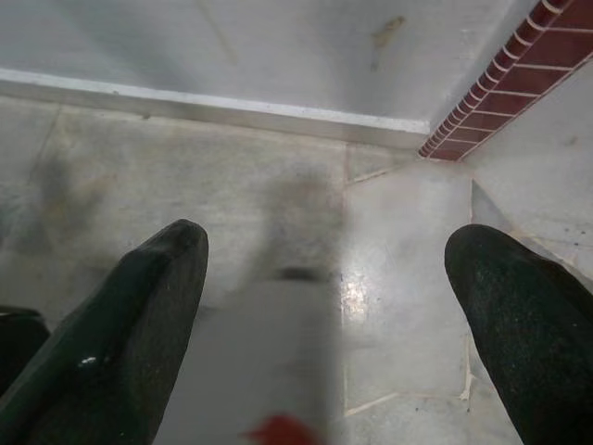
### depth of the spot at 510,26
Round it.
12 inches.

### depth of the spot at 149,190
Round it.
27 inches.

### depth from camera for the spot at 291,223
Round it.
26 inches.

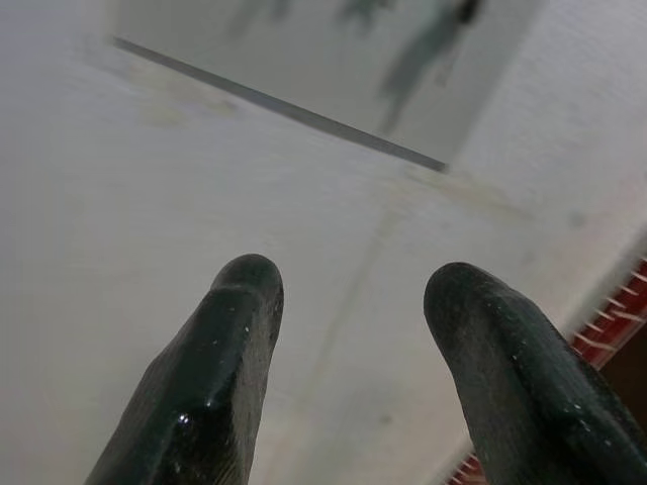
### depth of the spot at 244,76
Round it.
12 inches.

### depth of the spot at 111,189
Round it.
14 inches.

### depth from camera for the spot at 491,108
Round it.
14 inches.

